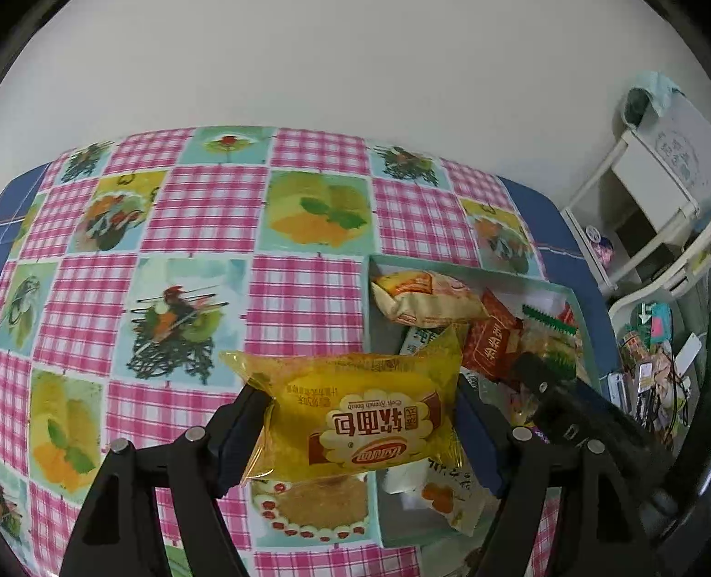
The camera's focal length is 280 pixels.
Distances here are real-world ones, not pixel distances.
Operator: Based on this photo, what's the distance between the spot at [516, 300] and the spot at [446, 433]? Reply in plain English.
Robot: The spot at [516, 300] and the spot at [446, 433] are 25.6 centimeters apart.
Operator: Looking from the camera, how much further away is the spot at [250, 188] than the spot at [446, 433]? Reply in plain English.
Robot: Along the optical axis, the spot at [250, 188] lies beyond the spot at [446, 433] by 18.4 centimeters.
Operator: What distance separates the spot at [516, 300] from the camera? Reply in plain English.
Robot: From where the picture was taken, the spot at [516, 300] is about 29.4 centimeters away.
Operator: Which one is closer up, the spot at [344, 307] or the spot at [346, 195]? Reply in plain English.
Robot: Of the spot at [344, 307] and the spot at [346, 195], the one in front from the camera's view is the spot at [344, 307].
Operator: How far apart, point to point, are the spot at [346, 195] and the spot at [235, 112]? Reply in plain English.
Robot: The direct distance between the spot at [346, 195] and the spot at [235, 112] works out to 21.1 centimeters.
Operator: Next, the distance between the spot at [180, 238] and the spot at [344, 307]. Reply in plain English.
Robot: The actual distance between the spot at [180, 238] and the spot at [344, 307] is close to 17.4 centimeters.
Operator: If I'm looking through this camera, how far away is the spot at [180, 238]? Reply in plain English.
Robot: The estimated depth of the spot at [180, 238] from the camera is 23.4 centimeters.
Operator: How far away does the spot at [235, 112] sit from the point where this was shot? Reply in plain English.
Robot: The spot at [235, 112] appears at a camera distance of 31.1 centimeters.
